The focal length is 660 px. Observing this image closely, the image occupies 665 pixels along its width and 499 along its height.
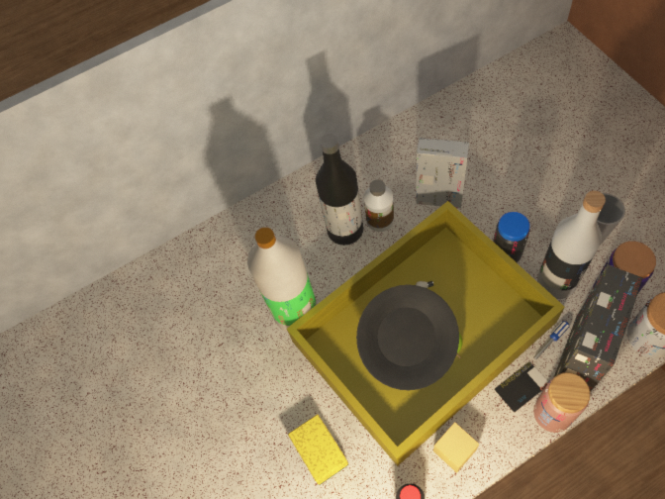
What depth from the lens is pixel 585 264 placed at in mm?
1121

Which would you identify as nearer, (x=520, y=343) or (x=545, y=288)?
(x=520, y=343)

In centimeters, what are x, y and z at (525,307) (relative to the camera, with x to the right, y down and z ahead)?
(36.8, 11.0, 124.1)

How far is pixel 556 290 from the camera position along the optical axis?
121.5 centimetres

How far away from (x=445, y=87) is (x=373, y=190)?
41.0cm

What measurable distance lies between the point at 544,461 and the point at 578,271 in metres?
1.00

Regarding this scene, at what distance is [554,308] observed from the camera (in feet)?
3.80

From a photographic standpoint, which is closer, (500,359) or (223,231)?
(500,359)

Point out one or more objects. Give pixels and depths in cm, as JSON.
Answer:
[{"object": "block", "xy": [455, 448], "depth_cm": 108.9}, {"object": "screwdriver", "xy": [554, 337], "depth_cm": 119.4}, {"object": "bottle", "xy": [379, 206], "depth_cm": 127.2}, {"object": "plate", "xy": [408, 337], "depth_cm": 116.3}]

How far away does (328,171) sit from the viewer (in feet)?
3.79

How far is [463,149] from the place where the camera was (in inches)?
47.65

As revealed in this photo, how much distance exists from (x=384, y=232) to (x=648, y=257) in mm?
501

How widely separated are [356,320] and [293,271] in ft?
0.81

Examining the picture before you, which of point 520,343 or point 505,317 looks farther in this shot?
point 505,317

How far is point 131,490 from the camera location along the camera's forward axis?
3.835ft

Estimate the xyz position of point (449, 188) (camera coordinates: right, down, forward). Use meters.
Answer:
(0.232, -0.121, 1.300)

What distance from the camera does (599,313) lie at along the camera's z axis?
99.1 centimetres

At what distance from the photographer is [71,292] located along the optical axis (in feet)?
4.46
